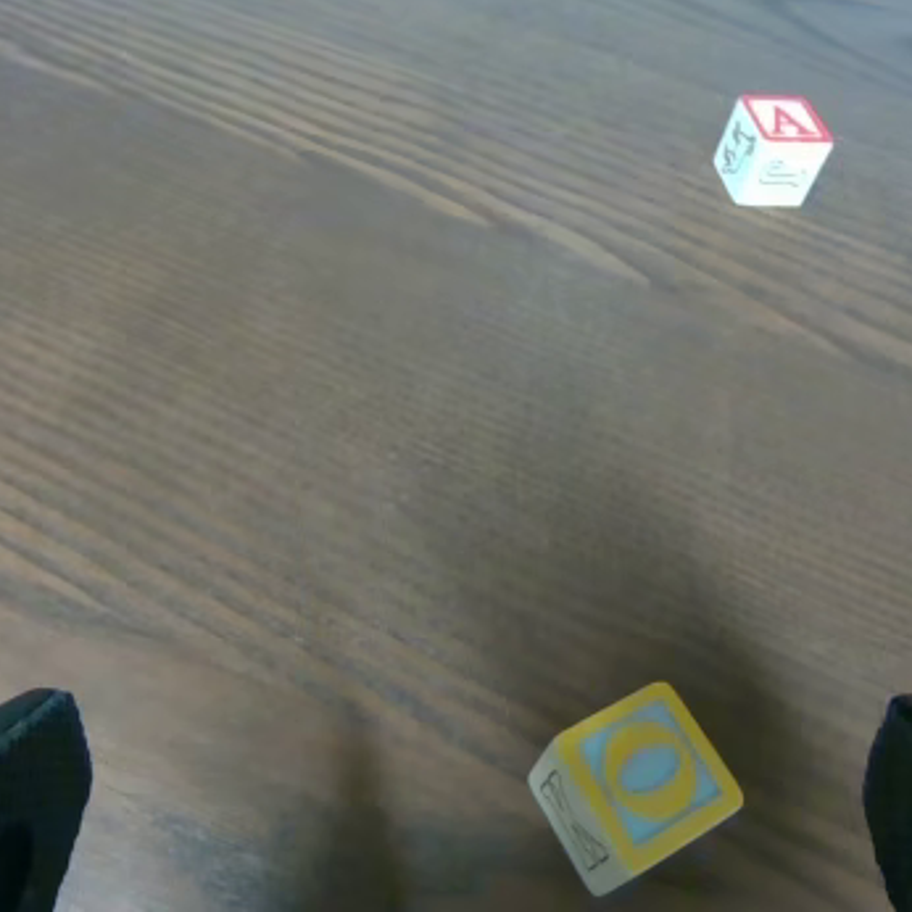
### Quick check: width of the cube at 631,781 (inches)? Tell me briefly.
Something like 1.5 inches.

